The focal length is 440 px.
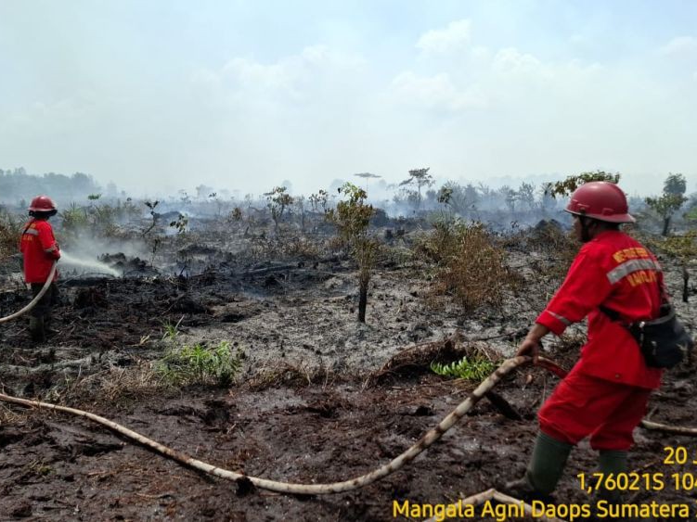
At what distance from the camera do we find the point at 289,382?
15.6 feet

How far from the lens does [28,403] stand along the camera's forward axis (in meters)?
3.88

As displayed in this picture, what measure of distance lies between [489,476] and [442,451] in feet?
1.19

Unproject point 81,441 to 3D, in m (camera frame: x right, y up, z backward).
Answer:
(-2.10, -1.42, -3.35)

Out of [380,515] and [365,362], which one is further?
[365,362]

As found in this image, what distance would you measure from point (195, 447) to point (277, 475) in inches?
33.3

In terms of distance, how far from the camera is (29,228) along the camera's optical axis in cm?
532

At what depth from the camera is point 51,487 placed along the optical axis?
2.78 metres

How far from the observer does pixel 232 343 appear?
20.8ft

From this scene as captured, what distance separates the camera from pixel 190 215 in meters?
47.6

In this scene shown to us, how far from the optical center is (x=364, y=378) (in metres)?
4.81

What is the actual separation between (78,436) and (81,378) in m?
1.57

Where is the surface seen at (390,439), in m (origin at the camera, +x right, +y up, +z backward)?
(0.31, -1.36, -3.41)

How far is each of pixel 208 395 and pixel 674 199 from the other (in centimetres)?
2250

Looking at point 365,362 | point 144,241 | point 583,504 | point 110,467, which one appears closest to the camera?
point 583,504

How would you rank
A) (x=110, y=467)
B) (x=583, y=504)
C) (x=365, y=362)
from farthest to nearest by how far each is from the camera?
1. (x=365, y=362)
2. (x=110, y=467)
3. (x=583, y=504)

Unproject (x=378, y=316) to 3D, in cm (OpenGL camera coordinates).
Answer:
(50, -97, -771)

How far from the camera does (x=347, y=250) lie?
48.1 ft

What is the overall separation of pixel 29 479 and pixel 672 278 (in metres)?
12.0

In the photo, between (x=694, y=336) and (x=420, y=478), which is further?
(x=694, y=336)

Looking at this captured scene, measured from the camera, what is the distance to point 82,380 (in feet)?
15.2

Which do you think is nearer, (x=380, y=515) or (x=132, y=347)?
(x=380, y=515)

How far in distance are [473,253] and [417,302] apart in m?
1.38
